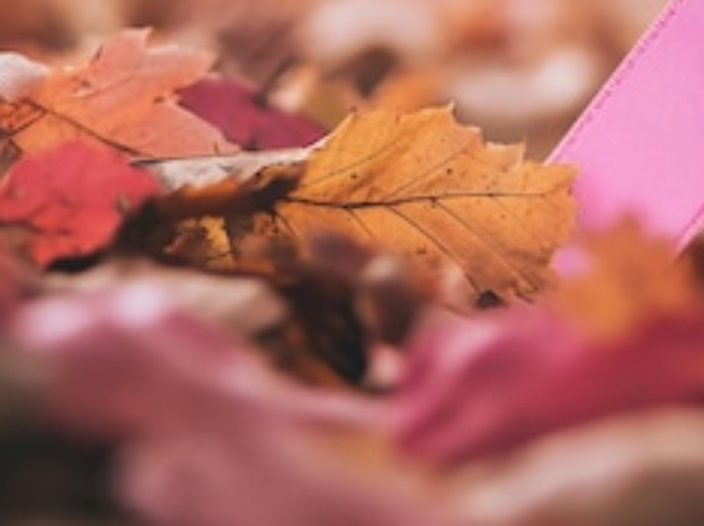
(1) Tell me how far it is between the oak leaf at column 400, row 201 and the red leaf at column 61, row 201.
a: 0.039 m
b: 0.059 m
Solution: b: 0.059 m
(2) I'd like the distance from the camera to the red leaf at column 61, row 201.
a: 0.508 m
b: 0.239 m
Solution: a: 0.508 m
